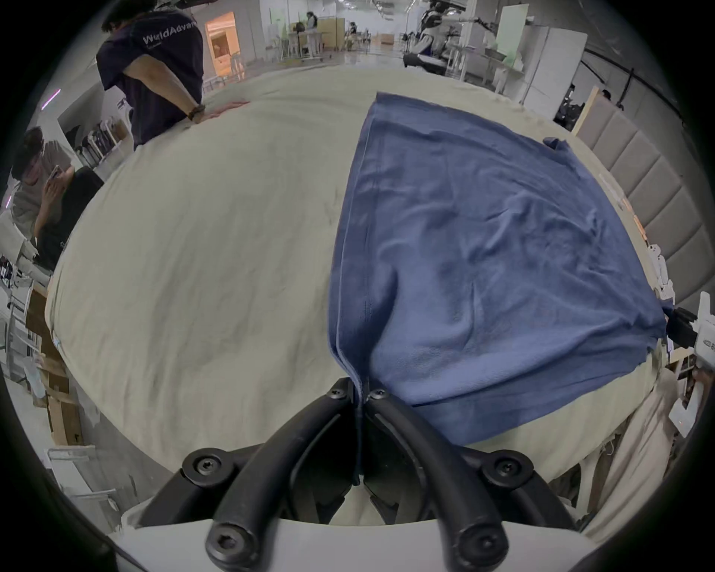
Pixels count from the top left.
Question: From where this photo was taken, how far away is pixel (283, 222)? Answer in cm. No need to be exact.
Answer: 16 centimeters, roughly.

Question: Compute the depth of pixel (194, 159) in camera coordinates. Answer in cm. No need to be exact.
Answer: Depth: 22 centimeters.

Question: Find the depth of pixel (354, 173). Answer in cm. No need to be exact.
Answer: 18 centimeters, roughly.

Question: Can you measure pixel (194, 159) to pixel (393, 191)? Answer in cm. No need to be exact.
Answer: Close to 30 centimeters.

Question: From this vantage point, how far off is pixel (221, 250)? Answer in cm. No need to be exact.
Answer: It's about 15 centimeters away.

